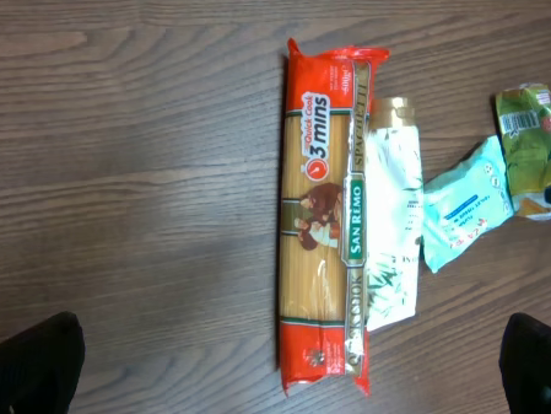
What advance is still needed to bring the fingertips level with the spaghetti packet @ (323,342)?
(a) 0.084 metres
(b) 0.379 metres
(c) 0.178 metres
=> (c)
